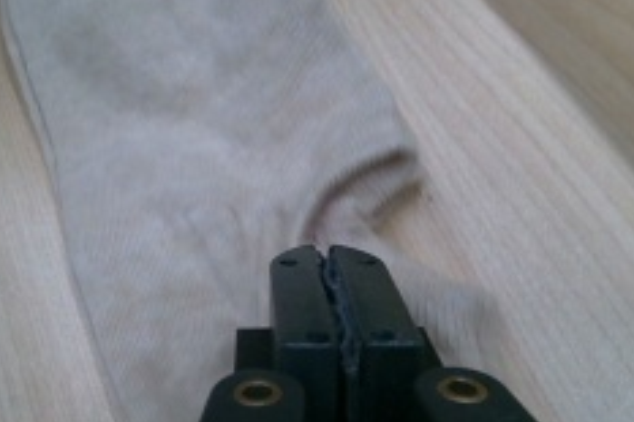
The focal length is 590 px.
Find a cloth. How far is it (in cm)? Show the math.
Location: (229, 153)
Opposite edges: (60, 205), (388, 94)
Size in pixels = √((388 - 60)² + (205 - 94)²) = 346 px
True size ≈ 8.8 cm
Depth = focal length × true size / size in pixels = 590 × 8.8 / 346 = 15.0 cm
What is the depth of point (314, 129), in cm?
14.8
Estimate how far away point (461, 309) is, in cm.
12.4
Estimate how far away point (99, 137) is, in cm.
15.8
